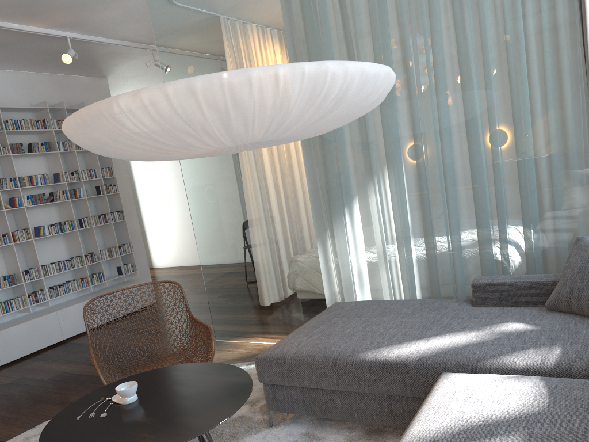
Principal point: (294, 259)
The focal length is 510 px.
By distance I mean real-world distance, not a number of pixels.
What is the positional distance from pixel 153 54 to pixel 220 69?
1896mm

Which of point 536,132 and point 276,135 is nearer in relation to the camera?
point 276,135

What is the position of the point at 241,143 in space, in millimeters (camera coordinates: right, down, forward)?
(-214, -468, 2049)

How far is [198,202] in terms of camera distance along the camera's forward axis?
410 centimetres

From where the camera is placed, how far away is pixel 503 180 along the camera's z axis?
2.90 metres

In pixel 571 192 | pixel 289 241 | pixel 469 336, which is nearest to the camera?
pixel 469 336

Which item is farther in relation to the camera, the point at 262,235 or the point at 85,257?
the point at 85,257

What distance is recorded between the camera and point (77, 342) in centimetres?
510

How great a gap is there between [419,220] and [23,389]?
324cm

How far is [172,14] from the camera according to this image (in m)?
3.80

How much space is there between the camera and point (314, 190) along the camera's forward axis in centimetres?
353

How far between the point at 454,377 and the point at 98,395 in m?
1.54

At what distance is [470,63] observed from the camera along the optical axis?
2.84 metres

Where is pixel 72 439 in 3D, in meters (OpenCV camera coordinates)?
(-0.82, 0.67, 1.88)

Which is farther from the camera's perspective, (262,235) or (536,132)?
(262,235)

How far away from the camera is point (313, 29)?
327 cm

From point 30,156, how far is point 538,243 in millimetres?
4937

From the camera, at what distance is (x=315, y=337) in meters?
2.67

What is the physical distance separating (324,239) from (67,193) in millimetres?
3292

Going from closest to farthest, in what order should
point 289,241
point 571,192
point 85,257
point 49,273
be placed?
point 571,192 < point 289,241 < point 49,273 < point 85,257

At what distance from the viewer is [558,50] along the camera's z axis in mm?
2619

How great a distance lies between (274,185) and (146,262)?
346cm

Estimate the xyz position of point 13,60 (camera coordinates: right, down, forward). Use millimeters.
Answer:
(-2704, -1915, 4894)
